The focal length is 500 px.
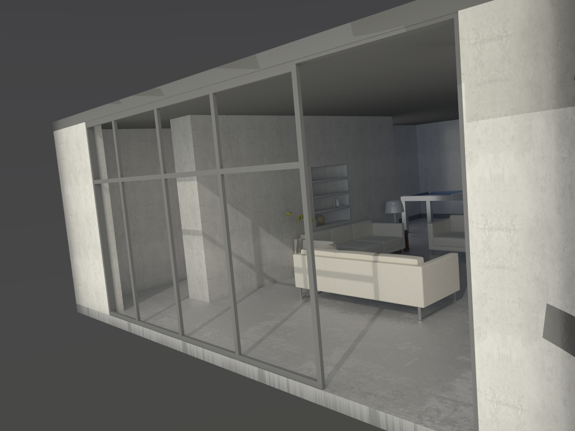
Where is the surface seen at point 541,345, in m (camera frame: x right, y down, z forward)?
(1.34, 0.68, 2.62)

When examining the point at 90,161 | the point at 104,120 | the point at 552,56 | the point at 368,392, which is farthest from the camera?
the point at 90,161

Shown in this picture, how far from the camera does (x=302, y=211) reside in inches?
312

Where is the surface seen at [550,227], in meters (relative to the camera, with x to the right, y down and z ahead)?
(1.33, 0.06, 2.51)

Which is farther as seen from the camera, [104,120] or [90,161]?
[90,161]

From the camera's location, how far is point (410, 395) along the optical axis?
3.64 m

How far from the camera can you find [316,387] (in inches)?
153

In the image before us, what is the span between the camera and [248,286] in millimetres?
7179

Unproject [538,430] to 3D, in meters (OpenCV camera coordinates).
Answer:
(1.35, 1.16, 2.69)

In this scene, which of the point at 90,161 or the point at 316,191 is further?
the point at 316,191

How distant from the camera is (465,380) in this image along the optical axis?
380cm

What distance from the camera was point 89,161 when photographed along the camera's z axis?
6.32 meters

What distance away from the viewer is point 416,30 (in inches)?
116

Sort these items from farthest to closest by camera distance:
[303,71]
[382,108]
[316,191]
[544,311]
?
[316,191], [382,108], [303,71], [544,311]

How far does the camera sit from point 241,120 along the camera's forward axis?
23.1 feet

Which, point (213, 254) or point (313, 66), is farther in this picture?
point (213, 254)

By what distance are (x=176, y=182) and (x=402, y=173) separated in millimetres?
6722

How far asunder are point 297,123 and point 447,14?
4.25ft

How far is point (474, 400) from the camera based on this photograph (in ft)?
9.65

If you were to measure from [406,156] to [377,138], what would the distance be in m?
3.92

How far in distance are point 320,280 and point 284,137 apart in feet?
8.31

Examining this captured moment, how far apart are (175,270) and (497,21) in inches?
150

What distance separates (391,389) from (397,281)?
68.6 inches
